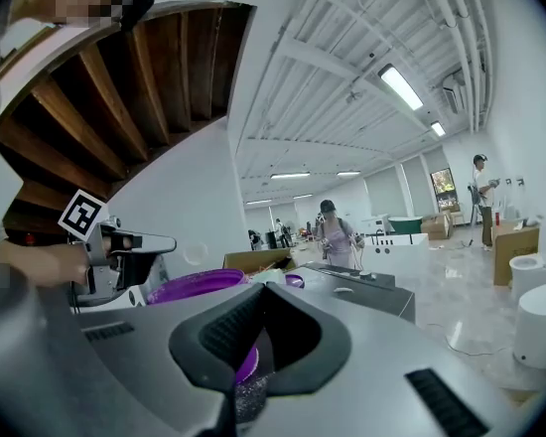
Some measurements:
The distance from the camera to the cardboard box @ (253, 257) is 115 centimetres.
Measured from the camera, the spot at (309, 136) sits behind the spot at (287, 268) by 147 centimetres.
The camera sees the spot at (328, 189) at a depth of 512 centimetres.
